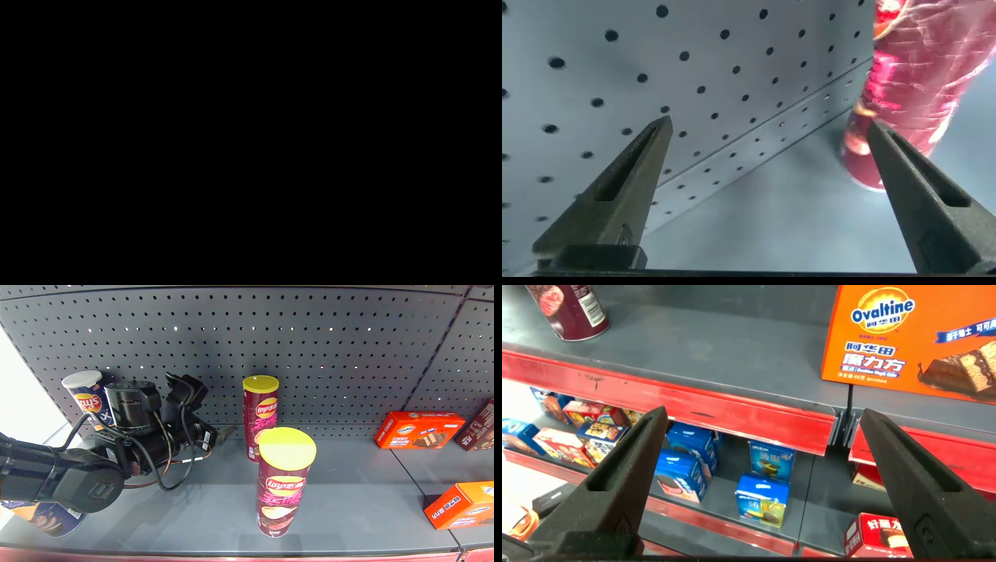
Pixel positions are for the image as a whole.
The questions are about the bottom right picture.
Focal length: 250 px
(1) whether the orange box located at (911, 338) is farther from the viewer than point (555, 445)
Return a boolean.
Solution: False
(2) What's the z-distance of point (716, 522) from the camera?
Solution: 57.3 cm
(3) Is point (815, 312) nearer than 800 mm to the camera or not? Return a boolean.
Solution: True
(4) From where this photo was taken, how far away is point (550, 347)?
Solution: 32.1 cm
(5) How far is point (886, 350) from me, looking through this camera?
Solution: 20.2 cm
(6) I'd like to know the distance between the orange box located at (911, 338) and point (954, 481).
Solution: 15.0 cm
